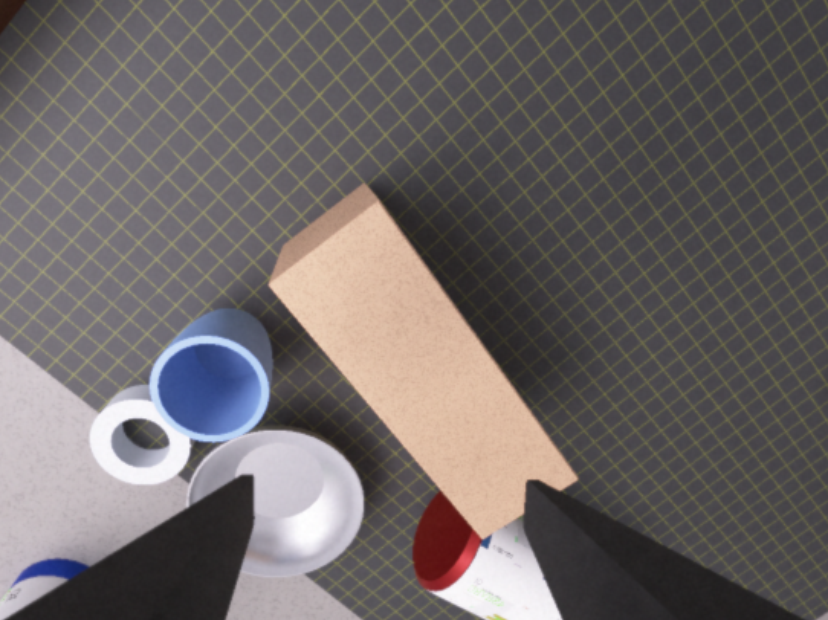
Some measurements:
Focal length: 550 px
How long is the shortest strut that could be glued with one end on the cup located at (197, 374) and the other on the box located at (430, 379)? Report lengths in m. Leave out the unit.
0.032
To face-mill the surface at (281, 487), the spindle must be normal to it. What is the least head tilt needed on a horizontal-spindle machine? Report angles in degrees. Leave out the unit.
90
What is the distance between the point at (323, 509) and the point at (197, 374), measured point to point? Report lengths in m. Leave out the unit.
0.116
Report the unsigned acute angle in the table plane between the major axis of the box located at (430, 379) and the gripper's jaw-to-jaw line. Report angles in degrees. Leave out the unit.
52
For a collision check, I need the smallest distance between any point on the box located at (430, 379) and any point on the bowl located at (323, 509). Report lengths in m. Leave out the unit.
0.043
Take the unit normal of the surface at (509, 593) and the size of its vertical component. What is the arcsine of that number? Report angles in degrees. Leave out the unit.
84
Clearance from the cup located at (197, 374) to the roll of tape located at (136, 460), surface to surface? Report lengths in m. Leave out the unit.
0.019
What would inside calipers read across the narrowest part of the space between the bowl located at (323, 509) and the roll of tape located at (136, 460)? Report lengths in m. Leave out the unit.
0.008
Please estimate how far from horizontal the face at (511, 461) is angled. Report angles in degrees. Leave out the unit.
0
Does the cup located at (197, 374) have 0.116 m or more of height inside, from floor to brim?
nope
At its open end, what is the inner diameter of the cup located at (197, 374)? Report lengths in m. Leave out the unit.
0.047
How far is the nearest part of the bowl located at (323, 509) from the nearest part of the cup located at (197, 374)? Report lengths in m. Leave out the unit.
0.016
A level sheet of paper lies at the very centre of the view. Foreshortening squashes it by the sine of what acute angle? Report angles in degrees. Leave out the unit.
70
